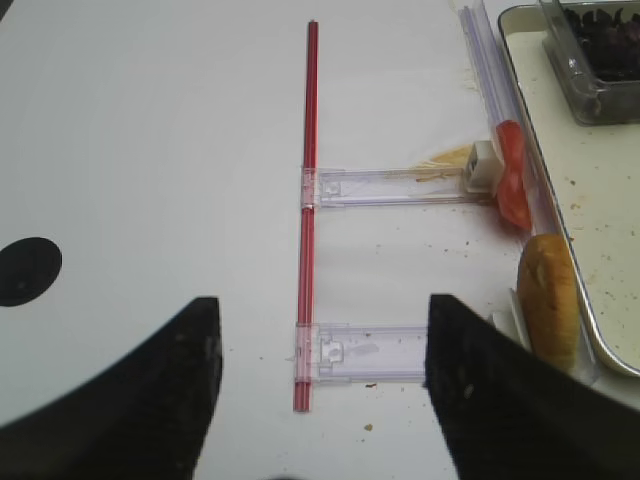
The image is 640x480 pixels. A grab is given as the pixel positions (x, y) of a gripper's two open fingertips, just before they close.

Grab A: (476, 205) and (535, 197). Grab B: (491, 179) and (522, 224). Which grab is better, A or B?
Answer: A

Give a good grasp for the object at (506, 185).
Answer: [[452, 166], [529, 167]]

